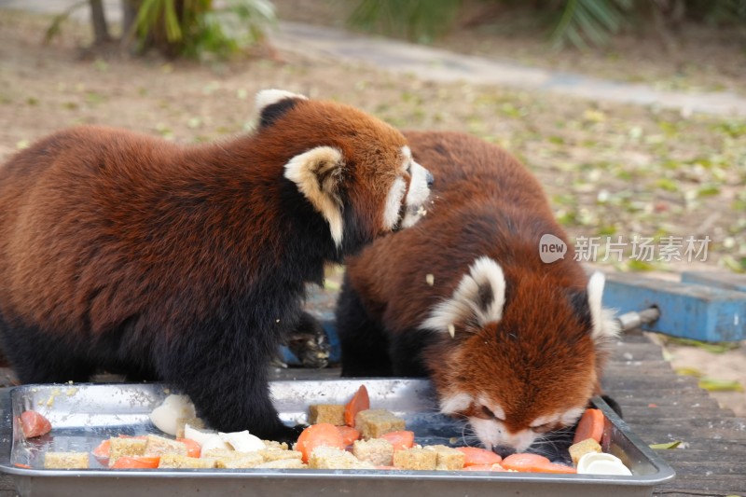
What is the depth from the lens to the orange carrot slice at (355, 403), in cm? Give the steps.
Edges: (368, 393), (344, 423)
True size across the line of sight ≈ 15.8 cm
Size in pixels = sqrt((368 - 344)^2 + (423 - 393)^2) = 38 px
Focal length ≈ 900 px
Distance = focal length * true size / size in pixels = 900 * 15.8 / 38 = 374.2 cm
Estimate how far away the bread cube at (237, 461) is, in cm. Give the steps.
Edges: (215, 461), (264, 461)
True size across the line of sight ≈ 16.0 cm
Size in pixels = 264 - 215 = 49 px
Distance = focal length * true size / size in pixels = 900 * 16.0 / 49 = 293.9 cm
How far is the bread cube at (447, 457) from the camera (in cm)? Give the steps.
Edges: (423, 447), (464, 466)
True size across the line of sight ≈ 15.7 cm
Size in pixels = sqrt((464 - 423)^2 + (466 - 447)^2) = 45 px
Distance = focal length * true size / size in pixels = 900 * 15.7 / 45 = 314.0 cm
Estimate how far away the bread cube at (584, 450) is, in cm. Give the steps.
Edges: (570, 457), (597, 442)
True size across the line of sight ≈ 11.8 cm
Size in pixels = sqrt((597 - 570)^2 + (457 - 442)^2) = 31 px
Distance = focal length * true size / size in pixels = 900 * 11.8 / 31 = 342.6 cm
